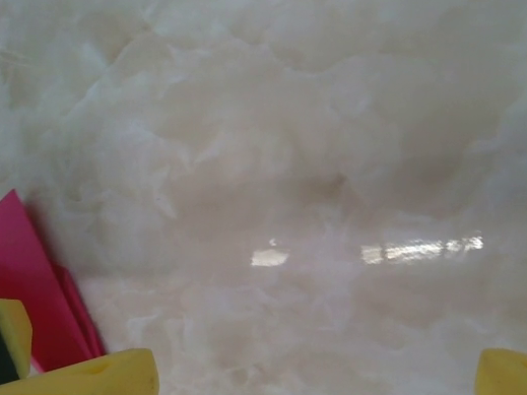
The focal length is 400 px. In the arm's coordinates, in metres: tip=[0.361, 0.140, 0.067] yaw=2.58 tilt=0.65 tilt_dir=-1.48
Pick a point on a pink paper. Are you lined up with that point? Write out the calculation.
Pink paper: pixel (30, 284)
Going straight down, the gripper lands at: (382, 320)
Error right in the picture ≈ -0.195 m
Error up in the picture ≈ 0.005 m
Picture right, in the arm's axes = (cos(yaw), sin(yaw)) = (cos(2.58), sin(2.58)) = (-0.846, 0.533)
Picture up, in the arm's axes = (-sin(yaw), cos(yaw)) = (-0.533, -0.846)
Move = error right × picture right + error up × picture up = -0.195 × (-0.846, 0.533) + 0.005 × (-0.533, -0.846) = (0.162, -0.108) m
Target = tip + move = (0.361, 0.140) + (0.162, -0.108) = (0.523, 0.032) m
Distance to move = √(0.162² + (-0.108)²) = 0.195 m
Lined up (within 0.02 m)? 0.195 ≥ 0.02, so no
